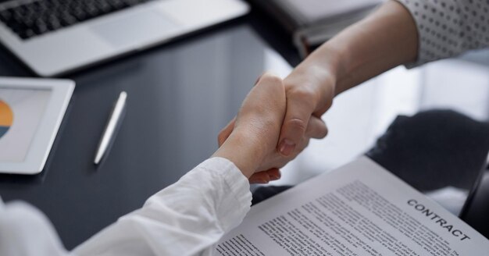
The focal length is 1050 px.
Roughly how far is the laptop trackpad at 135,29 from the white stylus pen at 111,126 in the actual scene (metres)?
Approximately 0.26 m.
